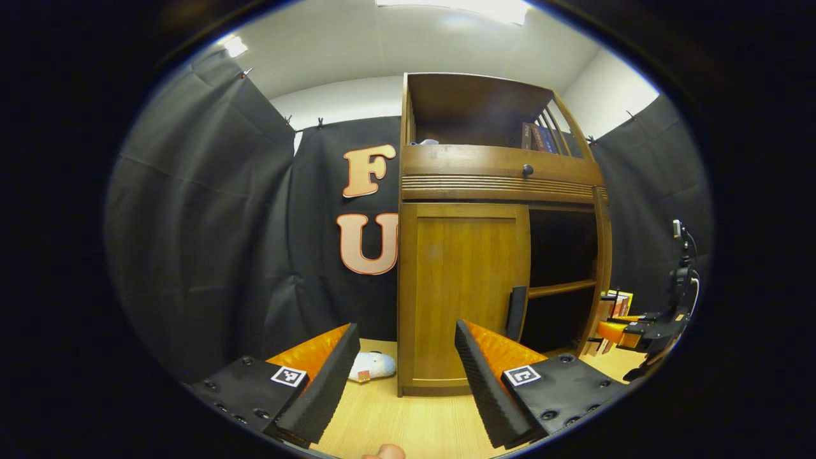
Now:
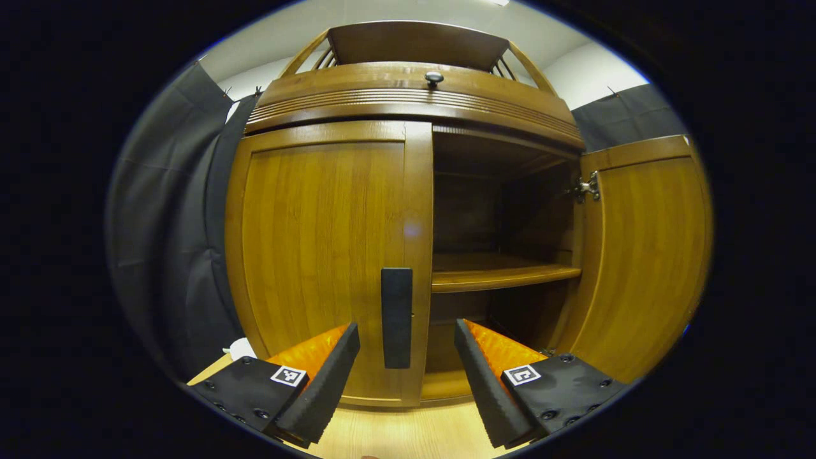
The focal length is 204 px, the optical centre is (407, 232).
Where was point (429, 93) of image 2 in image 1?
[524, 181]
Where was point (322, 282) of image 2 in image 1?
[472, 299]
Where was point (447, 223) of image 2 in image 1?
hidden
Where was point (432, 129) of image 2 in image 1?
[528, 208]
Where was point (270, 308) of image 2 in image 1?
[431, 320]
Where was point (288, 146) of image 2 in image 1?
[447, 217]
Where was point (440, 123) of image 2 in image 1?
[532, 203]
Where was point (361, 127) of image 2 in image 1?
[491, 208]
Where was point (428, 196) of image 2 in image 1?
[528, 249]
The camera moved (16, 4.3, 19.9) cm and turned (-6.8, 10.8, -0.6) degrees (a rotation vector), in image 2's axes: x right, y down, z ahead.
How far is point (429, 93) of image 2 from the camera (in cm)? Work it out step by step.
Same point in image 1: (524, 181)
Lens distortion: too large to triangulate
Estimated depth ≈ 21.9 cm
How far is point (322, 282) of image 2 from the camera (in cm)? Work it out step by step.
Same point in image 1: (472, 299)
Lens distortion: too large to triangulate
Estimated depth ≈ 22.4 cm
